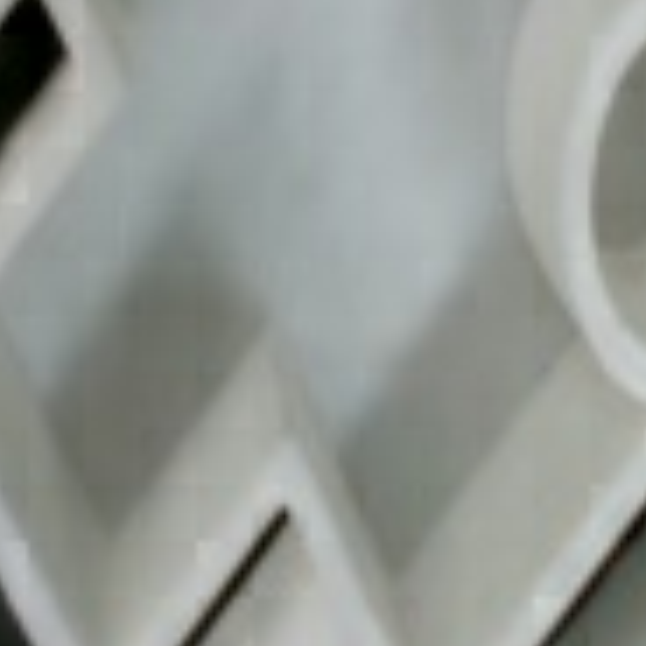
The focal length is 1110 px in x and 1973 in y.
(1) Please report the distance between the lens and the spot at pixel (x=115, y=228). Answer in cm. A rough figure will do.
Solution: 16 cm
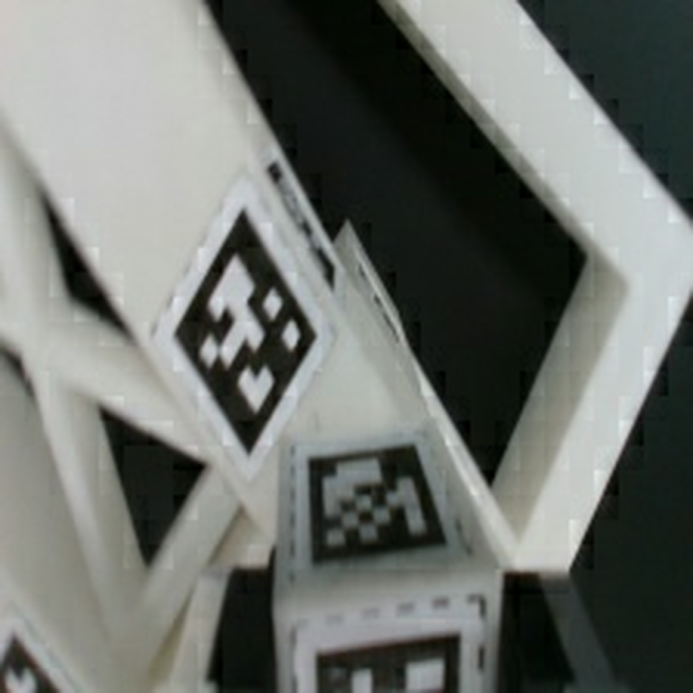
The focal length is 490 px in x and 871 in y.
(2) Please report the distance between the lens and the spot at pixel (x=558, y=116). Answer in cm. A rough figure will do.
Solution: 16 cm
